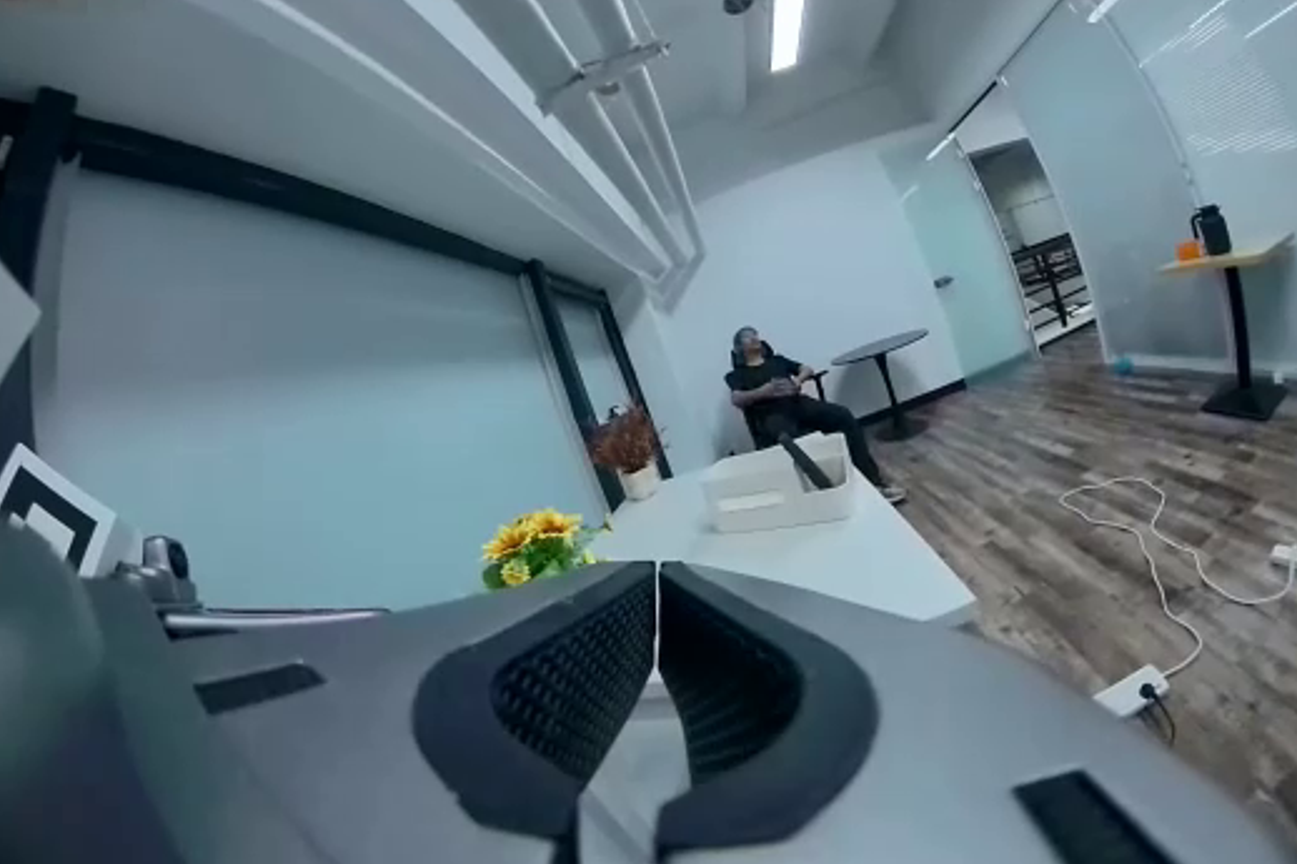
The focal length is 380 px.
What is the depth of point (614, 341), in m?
2.618
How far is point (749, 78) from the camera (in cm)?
285.8
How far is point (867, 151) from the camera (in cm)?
302.8
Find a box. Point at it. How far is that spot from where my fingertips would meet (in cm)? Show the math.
Where the fingertips would meet: at (639, 556), depth: about 10.7 cm
Box: at (754, 492), depth: about 61.0 cm
Ahead = object depth - fingertip depth = 61.0 - 10.7 = 50.3 cm
Right of the fingertips: about 16.1 cm
Down from the fingertips: about 13.7 cm
Straight-line distance = sqrt(ahead^2 + right^2 + down^2) = sqrt(50.3^2 + 16.1^2 + 13.7^2) = 54.6 cm
